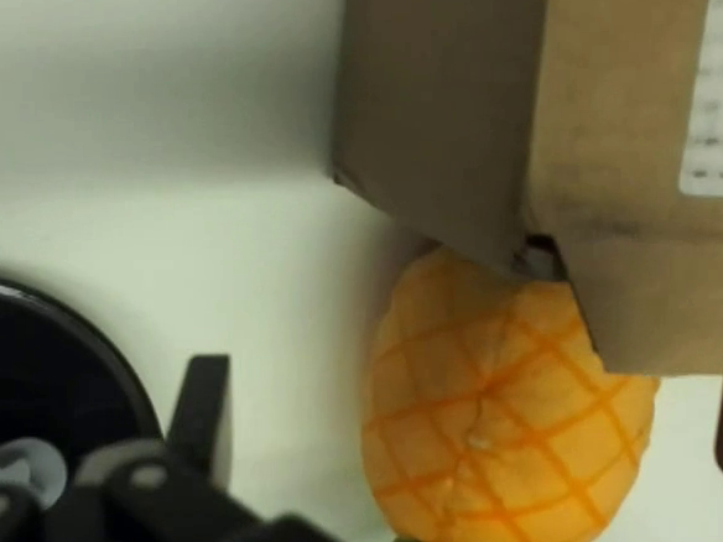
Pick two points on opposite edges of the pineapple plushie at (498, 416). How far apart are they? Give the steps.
Physical size ≈ 7.7 cm
Opposite edges: (363, 376), (642, 459)
Size in the image = √((642 - 363)² + (459 - 376)²) = 291 px
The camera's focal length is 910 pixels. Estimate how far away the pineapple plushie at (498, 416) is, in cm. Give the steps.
Depth = focal length × physical size / size in the image = 910 × 7.7 / 291 = 24.1 cm
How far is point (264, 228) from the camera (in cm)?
26.6
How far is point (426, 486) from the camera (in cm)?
23.8
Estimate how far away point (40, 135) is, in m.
0.239
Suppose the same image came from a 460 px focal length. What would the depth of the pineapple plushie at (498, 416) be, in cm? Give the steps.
Depth = focal length × physical size / size in the image = 460 × 7.7 / 291 = 12.2 cm
